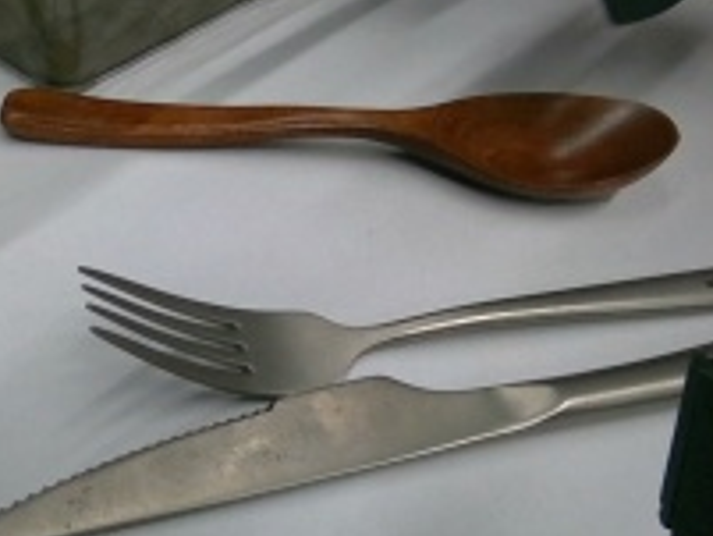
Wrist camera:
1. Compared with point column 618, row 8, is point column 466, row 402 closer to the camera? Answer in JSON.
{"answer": true}
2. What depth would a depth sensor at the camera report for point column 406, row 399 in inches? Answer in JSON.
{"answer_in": 6.6}
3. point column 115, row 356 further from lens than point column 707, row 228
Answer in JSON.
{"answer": false}
